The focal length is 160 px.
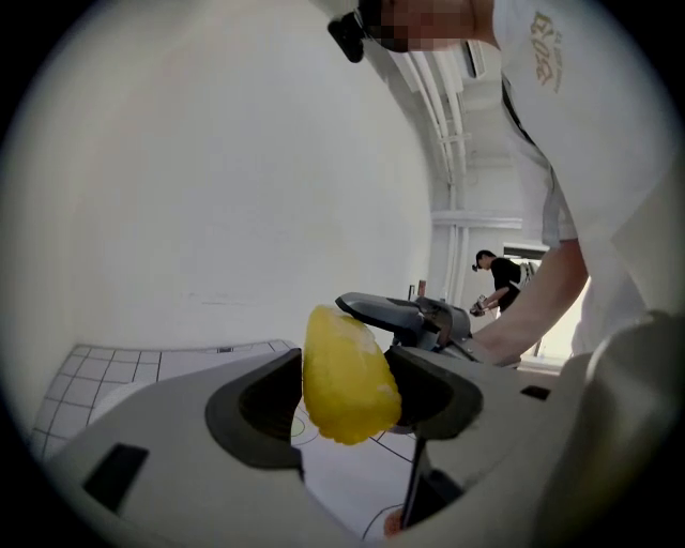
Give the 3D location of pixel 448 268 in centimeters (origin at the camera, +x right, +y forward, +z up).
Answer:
(150.3, 210.6, 6.0)

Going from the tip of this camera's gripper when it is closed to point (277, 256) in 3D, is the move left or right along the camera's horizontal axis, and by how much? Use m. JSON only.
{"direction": "left", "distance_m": 0.211}

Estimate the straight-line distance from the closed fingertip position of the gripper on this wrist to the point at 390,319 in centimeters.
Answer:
4.3

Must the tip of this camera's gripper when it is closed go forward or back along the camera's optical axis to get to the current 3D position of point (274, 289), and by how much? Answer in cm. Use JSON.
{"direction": "forward", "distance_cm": 36.0}

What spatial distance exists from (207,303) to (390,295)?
3.506 feet

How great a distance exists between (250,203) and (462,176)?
280.7 cm

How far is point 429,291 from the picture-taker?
218.0 centimetres

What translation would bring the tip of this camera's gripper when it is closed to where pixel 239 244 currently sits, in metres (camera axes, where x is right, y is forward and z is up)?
(-0.284, 0.265, 0.126)

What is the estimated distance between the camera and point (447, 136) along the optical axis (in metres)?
1.360

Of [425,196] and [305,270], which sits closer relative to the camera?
[305,270]

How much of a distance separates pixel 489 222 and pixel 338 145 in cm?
239.8

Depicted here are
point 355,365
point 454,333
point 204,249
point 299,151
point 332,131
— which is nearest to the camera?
point 355,365

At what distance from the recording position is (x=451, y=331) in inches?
4.97

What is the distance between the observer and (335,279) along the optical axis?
679 mm

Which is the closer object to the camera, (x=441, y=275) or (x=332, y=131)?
(x=332, y=131)

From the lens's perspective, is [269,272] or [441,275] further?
[441,275]

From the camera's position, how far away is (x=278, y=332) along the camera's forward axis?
1.606 feet

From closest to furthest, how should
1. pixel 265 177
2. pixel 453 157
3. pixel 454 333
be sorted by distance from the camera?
pixel 454 333 → pixel 265 177 → pixel 453 157

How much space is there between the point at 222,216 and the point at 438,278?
2.485 metres

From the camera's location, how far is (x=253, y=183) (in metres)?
0.376

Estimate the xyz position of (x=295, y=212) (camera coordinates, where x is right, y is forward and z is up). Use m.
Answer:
(-0.160, 0.496, 0.195)

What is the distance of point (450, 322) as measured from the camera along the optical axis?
0.434 feet

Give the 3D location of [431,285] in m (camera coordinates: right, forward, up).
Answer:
(1.265, 2.188, -0.190)

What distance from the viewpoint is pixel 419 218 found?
1.598 meters

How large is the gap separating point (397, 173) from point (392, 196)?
24.6 centimetres

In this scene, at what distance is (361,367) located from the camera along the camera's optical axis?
2.54 inches

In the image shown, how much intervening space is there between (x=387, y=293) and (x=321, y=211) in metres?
0.761
